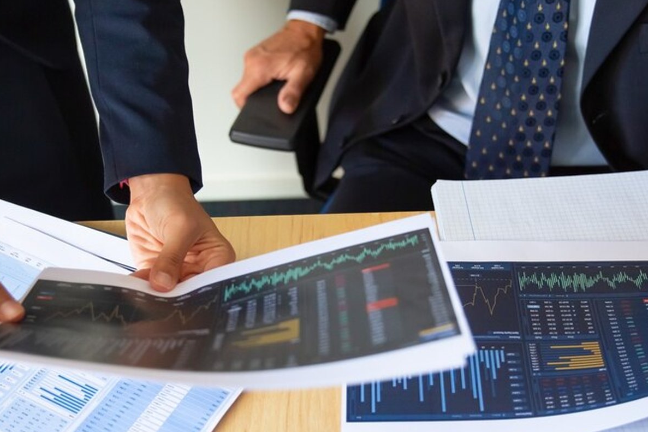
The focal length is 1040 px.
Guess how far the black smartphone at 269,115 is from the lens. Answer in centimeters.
90.7 cm
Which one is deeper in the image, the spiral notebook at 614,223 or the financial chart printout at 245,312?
the spiral notebook
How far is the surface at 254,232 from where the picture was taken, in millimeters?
768 mm
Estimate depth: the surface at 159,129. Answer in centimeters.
75.9 cm
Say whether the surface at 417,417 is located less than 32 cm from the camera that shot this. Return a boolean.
false
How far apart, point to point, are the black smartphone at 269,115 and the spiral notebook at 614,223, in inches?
12.9 in
